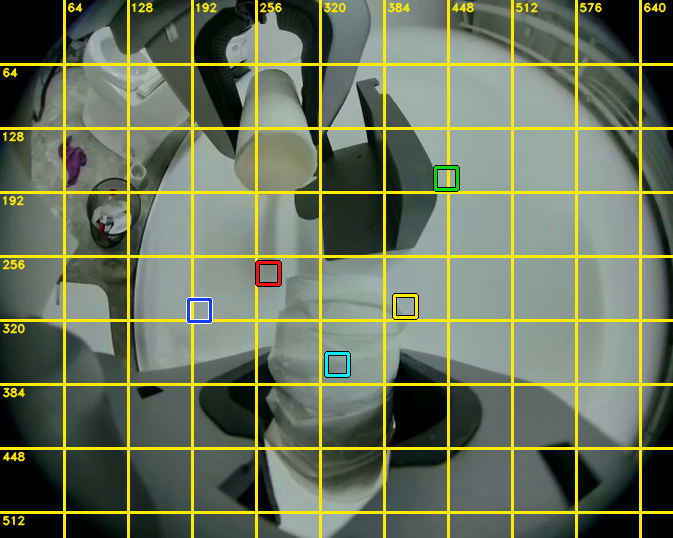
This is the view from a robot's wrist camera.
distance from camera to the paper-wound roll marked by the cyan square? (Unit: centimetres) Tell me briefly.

I'd say 5.1 cm.

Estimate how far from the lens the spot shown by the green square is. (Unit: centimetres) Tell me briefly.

Estimated at 14.7 cm.

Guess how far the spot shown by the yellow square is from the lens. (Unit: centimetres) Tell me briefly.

Roughly 14.2 cm.

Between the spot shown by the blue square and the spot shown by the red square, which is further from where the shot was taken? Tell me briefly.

The spot shown by the blue square, I'd say.

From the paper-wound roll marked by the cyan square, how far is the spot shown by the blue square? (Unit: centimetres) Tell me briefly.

Estimated: 30.2 cm.

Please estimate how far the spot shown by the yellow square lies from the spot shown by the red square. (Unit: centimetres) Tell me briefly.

My estimate is 16.3 cm.

